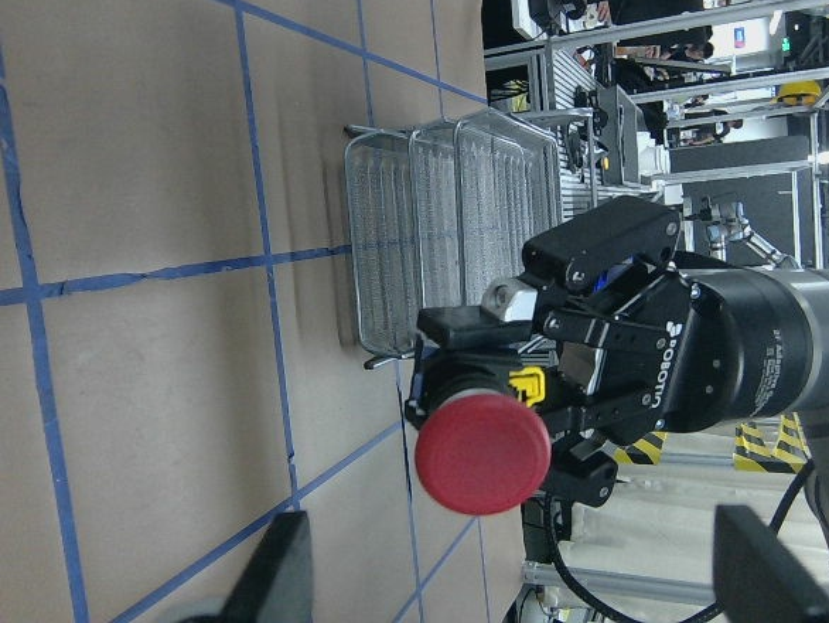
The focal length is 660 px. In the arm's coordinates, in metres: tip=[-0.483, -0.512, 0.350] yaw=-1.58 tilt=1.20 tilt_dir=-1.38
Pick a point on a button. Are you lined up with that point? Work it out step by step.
Button: at (481, 453)
Where the gripper would land if lowered vertically: left of the image
Offset right in the image ~ 0.049 m
Offset up in the image ~ 0.006 m
Image right, in the arm's axes = (cos(yaw), sin(yaw)) = (cos(-1.58), sin(-1.58)) = (-0.009, -1.000)
Image up, in the arm's axes = (-sin(yaw), cos(yaw)) = (1.000, -0.009)
Move = offset right * image right + offset up * image up = 0.049 * (-0.009, -1.000) + 0.006 * (1.000, -0.009) = (0.006, -0.049) m
Goal = tip + move = (-0.483, -0.512) + (0.006, -0.049) = (-0.477, -0.561) m
Length of the move = sqrt(0.006**2 + (-0.049)**2) = 0.049 m
Lined up (within 0.02 m)? 0.049 >= 0.02, so no
